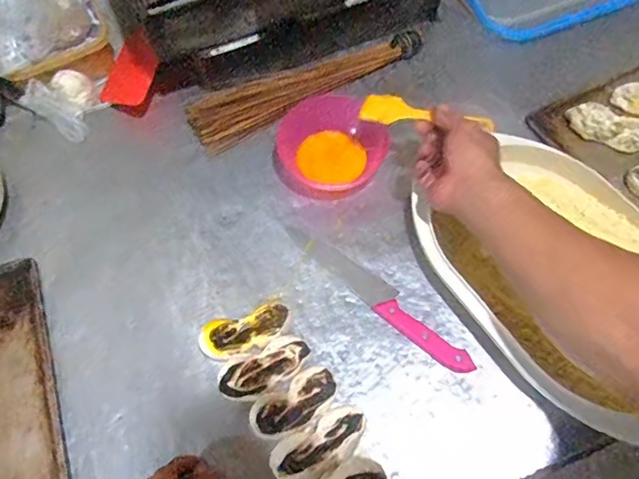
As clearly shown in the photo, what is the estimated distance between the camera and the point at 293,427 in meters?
0.495

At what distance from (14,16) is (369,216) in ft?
1.783

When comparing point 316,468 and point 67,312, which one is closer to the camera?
point 316,468

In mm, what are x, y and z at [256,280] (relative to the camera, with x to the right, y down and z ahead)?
(-76, 49, 604)

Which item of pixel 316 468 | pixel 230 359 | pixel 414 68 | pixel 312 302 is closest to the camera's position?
pixel 316 468

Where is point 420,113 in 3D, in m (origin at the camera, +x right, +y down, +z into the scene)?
(0.116, -0.146, 0.595)

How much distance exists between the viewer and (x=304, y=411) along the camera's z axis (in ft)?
1.649

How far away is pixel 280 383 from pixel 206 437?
94 millimetres

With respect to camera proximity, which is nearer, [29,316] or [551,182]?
[29,316]

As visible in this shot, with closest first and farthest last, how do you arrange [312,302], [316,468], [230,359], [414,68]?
[316,468] → [230,359] → [312,302] → [414,68]

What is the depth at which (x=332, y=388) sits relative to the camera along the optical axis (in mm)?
526

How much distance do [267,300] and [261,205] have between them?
0.433ft

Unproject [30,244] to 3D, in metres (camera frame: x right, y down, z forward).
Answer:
(-0.357, 0.006, 0.601)

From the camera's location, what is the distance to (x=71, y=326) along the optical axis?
557 mm

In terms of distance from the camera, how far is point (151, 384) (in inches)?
21.21

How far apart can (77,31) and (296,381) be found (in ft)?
1.813

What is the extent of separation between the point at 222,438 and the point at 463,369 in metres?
0.264

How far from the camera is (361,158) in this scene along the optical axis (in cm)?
69.5

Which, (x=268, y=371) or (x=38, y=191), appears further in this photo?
(x=38, y=191)

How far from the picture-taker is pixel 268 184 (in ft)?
2.183

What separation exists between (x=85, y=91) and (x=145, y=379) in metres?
0.423

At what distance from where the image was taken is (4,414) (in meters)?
0.503

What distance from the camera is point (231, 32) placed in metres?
0.645
